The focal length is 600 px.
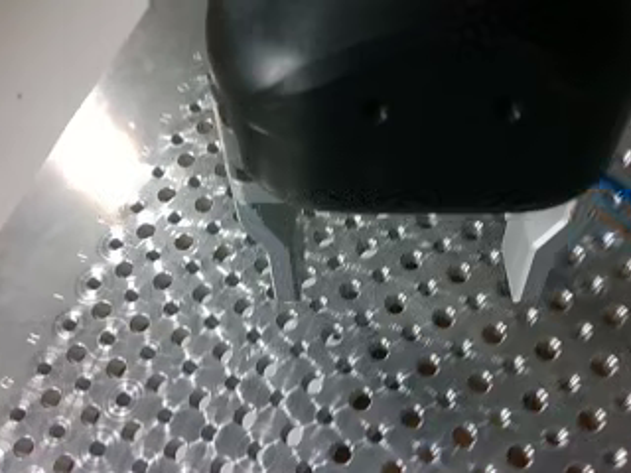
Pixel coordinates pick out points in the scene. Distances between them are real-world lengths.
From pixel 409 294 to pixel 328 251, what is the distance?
0.040 metres

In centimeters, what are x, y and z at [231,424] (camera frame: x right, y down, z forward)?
(-3.2, 7.3, 23.3)

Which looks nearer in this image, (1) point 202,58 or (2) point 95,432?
(2) point 95,432

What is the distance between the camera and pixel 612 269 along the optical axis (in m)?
0.228

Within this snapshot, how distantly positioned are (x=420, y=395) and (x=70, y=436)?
13.9 cm

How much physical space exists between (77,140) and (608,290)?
0.852 feet

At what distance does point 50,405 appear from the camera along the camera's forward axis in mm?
253

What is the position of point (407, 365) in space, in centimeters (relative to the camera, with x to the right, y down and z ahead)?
(3.5, 5.0, 22.9)

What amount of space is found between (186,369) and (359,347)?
2.81 inches

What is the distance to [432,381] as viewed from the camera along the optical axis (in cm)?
22.4

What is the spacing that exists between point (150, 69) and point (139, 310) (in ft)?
0.451

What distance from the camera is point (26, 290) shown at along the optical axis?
28.0 centimetres

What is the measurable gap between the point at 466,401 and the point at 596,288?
0.068 meters

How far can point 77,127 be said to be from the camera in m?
0.320

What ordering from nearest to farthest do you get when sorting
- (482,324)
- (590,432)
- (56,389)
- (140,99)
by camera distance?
(590,432)
(482,324)
(56,389)
(140,99)

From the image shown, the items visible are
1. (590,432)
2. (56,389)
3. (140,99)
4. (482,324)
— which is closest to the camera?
(590,432)

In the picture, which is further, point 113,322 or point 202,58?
point 202,58

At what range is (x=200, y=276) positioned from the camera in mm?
266

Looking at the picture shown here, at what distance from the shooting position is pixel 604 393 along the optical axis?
0.686ft

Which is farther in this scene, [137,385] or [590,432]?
[137,385]

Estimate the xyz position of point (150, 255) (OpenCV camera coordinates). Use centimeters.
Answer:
(-7.4, 0.9, 27.7)

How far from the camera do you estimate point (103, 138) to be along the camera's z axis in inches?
12.32

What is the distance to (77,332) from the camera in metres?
0.265
